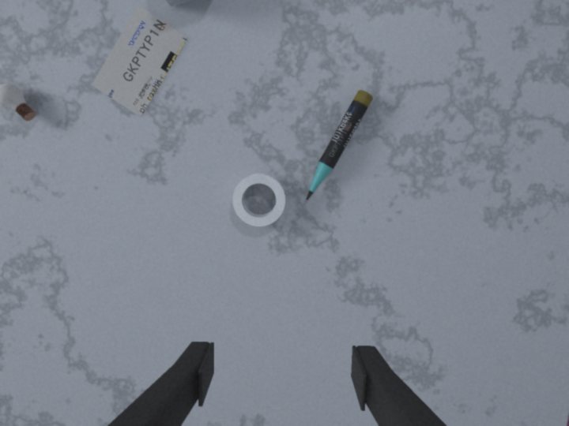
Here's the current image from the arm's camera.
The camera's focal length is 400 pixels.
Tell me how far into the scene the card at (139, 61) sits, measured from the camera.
37.7 cm
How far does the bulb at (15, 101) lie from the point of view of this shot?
36.6 cm
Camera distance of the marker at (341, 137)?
37.1 cm
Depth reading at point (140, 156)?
39.0 cm
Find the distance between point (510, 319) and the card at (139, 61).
44.3 cm
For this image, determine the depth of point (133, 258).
40.3 cm
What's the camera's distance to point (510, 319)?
40.9 cm
